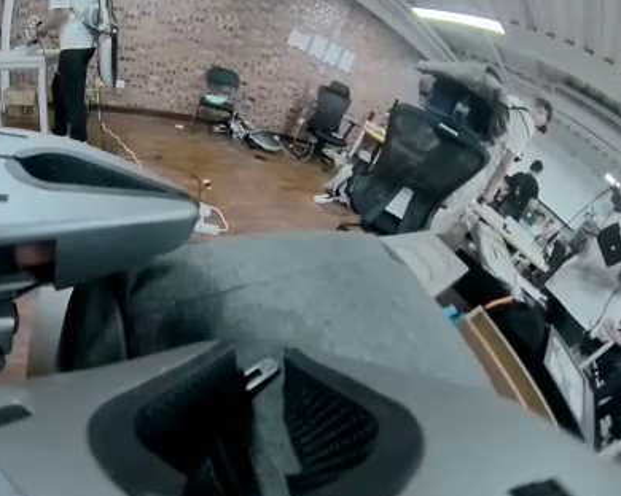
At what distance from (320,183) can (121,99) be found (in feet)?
8.68

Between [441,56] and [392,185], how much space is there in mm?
4385

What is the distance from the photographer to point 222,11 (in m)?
1.85

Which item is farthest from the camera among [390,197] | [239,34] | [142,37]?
[239,34]

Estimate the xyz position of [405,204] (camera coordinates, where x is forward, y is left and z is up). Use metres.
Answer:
(1.249, -0.503, 0.222)

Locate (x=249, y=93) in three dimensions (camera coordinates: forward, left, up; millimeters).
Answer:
(2741, 754, 2071)

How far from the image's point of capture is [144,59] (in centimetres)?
180.9

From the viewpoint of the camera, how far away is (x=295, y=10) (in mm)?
2195

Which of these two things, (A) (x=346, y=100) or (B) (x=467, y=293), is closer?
(B) (x=467, y=293)

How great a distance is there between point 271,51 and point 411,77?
2.83 metres

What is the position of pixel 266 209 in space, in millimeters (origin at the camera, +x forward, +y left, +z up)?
(1901, 350, 315)

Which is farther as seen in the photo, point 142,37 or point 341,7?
point 341,7

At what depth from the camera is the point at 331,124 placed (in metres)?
3.12

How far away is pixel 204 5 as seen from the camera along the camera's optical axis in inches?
67.28

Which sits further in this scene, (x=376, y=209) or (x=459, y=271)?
(x=376, y=209)

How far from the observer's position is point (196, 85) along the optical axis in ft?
7.68

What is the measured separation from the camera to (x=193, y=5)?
1653 mm

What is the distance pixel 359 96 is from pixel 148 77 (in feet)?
10.42

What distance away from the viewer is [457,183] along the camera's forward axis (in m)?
1.12

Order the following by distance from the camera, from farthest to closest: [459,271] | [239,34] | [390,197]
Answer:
1. [239,34]
2. [390,197]
3. [459,271]

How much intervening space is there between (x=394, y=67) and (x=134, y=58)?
3.98m

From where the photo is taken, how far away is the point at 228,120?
8.785 ft

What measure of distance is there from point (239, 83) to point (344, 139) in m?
1.59
